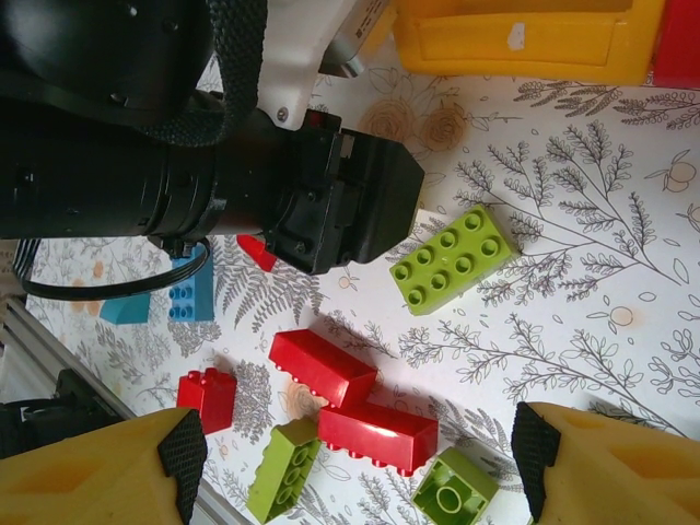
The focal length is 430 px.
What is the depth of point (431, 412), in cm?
24.9
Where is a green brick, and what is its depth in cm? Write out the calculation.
Pixel: (454, 260)
Endpoints: (403, 295), (499, 228)
Size in pixels = √((499 − 403)² + (295 − 228)²) = 117 px
Real size ≈ 6.3 cm
Depth = focal length × real size / size in pixels = 430 × 6.3 / 117 = 23.2 cm
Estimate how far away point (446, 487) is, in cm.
21.9
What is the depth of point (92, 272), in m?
0.486
